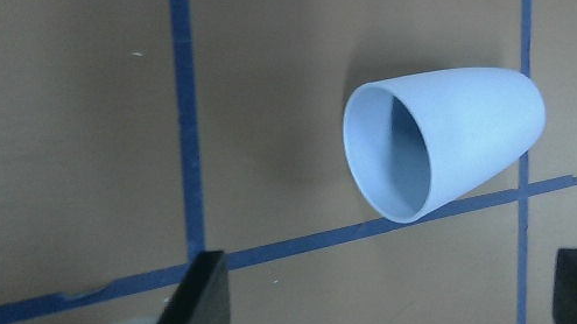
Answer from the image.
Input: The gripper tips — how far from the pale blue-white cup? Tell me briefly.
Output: The separation between the fingertips and the pale blue-white cup measures 0.120m.
